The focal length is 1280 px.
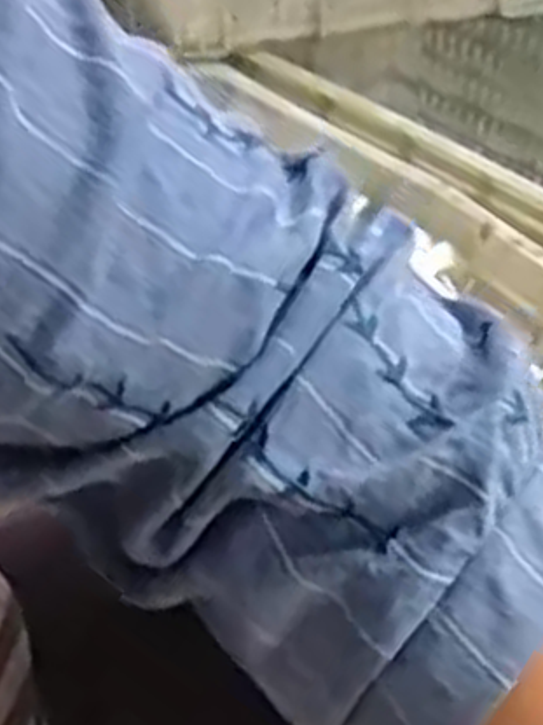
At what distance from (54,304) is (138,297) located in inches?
0.79

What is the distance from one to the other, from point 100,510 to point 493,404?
12.6 centimetres

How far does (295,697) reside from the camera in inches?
13.15

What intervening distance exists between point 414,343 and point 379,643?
0.254ft

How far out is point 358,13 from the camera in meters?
1.04

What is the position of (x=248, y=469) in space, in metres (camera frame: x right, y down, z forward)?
(-0.005, 0.026, 0.316)

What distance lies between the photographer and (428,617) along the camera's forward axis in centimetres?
30.4

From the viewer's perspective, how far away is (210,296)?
0.31m

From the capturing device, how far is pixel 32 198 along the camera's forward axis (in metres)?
0.27

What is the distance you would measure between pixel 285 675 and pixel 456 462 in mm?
75

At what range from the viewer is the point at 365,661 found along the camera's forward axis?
309 millimetres

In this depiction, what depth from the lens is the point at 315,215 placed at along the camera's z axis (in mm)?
332

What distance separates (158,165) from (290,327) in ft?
0.18

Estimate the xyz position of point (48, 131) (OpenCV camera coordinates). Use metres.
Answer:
(-0.046, -0.048, 0.272)

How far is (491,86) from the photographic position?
128.1 centimetres

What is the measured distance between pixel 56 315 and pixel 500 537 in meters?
0.12

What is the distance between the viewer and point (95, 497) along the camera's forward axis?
1.223 feet

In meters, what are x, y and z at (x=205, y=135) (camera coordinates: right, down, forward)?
(-0.016, -0.055, 0.315)
